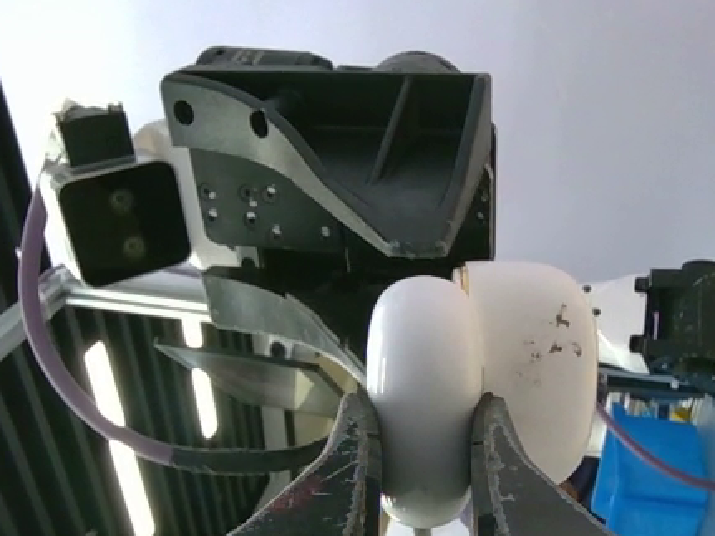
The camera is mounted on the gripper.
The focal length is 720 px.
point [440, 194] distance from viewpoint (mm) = 173
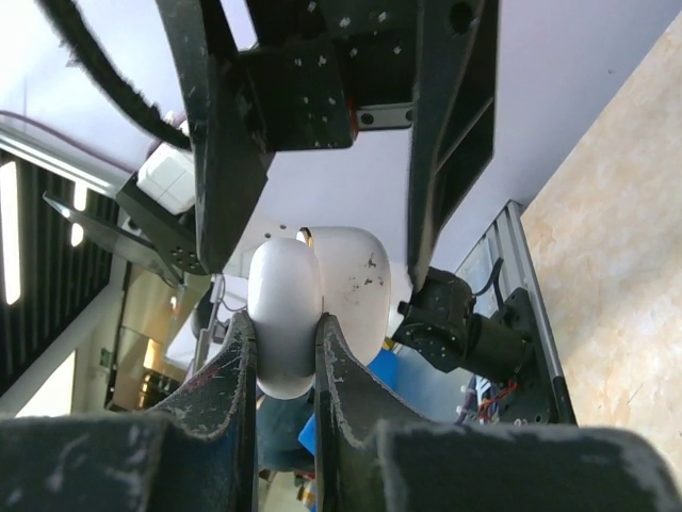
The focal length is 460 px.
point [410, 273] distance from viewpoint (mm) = 148
